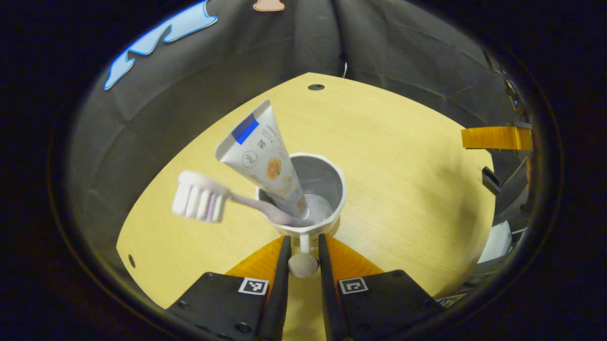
### Find a pale wooden desktop and give the pixel. Not visible? Then just say 'none'.
404,188

### Does this frame include the white ceramic cup? (yes/no)
yes

